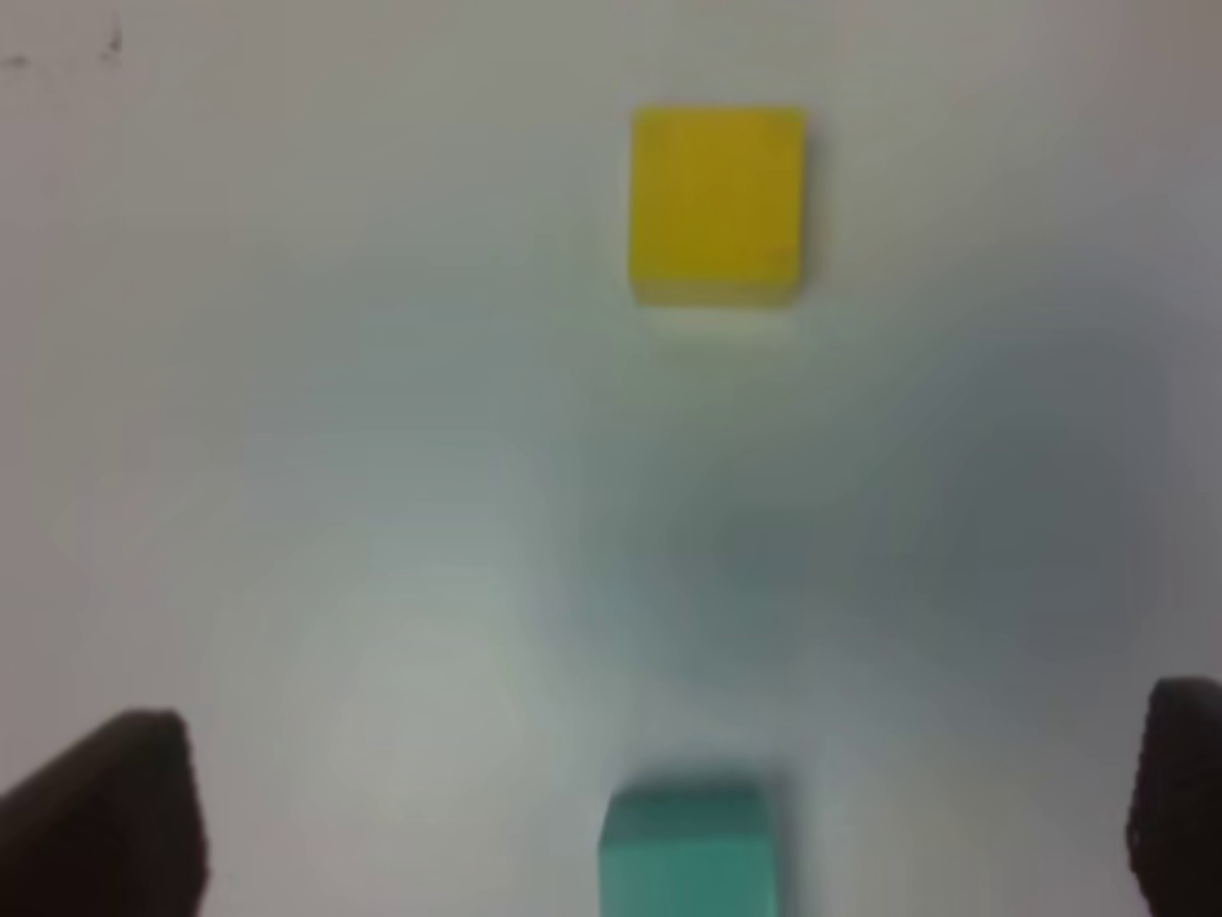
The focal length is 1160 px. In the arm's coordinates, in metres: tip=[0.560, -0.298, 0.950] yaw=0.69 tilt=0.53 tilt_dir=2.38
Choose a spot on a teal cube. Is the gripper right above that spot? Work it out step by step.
Teal cube: at (688, 853)
Going straight down, the gripper lands at: (648, 666)
Gap right in the picture: about 0.010 m
Gap up in the picture: about -0.040 m
Picture right, in the arm's axes = (cos(yaw), sin(yaw)) = (cos(0.69), sin(0.69)) = (0.771, 0.637)
Picture up, in the arm's axes = (-sin(yaw), cos(yaw)) = (-0.637, 0.771)
Move = gap right * picture right + gap up * picture up = 0.010 * (0.771, 0.637) + (-0.040) * (-0.637, 0.771) = (0.033, -0.024) m
New position = tip + move = (0.560, -0.298) + (0.033, -0.024) = (0.593, -0.322) m
Length of the move = sqrt(0.033^2 + (-0.024)^2) = 0.041 m
Lined up (within 0.02 m)? 0.041 >= 0.02, so no
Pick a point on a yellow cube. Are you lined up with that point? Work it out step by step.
Yellow cube: at (718, 205)
Going straight down, the gripper lands at: (648, 666)
Gap right in the picture: about 0.017 m
Gap up in the picture: about 0.108 m
Picture right, in the arm's axes = (cos(yaw), sin(yaw)) = (cos(0.69), sin(0.69)) = (0.771, 0.637)
Picture up, in the arm's axes = (-sin(yaw), cos(yaw)) = (-0.637, 0.771)
Move = gap right * picture right + gap up * picture up = 0.017 * (0.771, 0.637) + 0.108 * (-0.637, 0.771) = (-0.056, 0.094) m
New position = tip + move = (0.560, -0.298) + (-0.056, 0.094) = (0.504, -0.204) m
Length of the move = sqrt((-0.056)^2 + 0.094^2) = 0.109 m
Lined up (within 0.02 m)? 0.109 >= 0.02, so no
